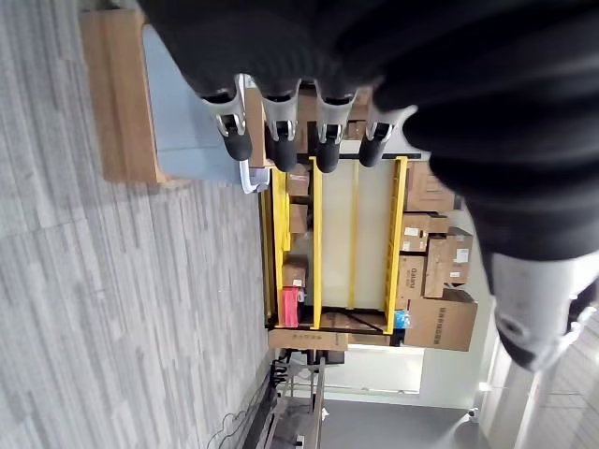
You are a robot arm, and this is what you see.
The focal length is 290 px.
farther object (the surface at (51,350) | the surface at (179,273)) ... the surface at (179,273)
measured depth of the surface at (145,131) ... 92.3 cm
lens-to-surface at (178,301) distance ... 136.7 cm
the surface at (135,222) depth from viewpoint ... 106.7 cm
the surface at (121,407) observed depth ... 102.9 cm
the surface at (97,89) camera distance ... 88.2 cm
